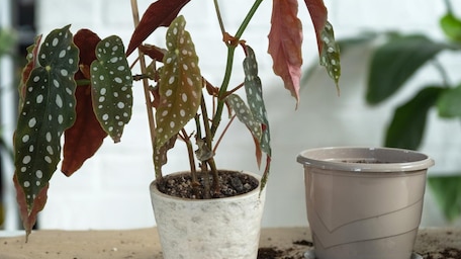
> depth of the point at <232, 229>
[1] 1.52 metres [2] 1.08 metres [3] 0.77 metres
1
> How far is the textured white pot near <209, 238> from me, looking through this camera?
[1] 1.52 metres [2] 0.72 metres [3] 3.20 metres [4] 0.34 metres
1
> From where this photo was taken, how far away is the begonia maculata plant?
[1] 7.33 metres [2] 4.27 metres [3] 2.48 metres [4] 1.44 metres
4
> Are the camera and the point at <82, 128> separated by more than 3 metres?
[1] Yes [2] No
2
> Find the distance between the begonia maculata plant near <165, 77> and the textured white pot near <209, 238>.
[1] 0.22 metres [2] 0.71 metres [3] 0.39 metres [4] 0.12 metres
1
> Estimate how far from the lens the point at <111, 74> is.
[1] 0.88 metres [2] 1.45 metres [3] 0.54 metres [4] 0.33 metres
2
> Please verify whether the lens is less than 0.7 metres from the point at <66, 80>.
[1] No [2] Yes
1
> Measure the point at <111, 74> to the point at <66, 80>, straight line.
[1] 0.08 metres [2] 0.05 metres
2
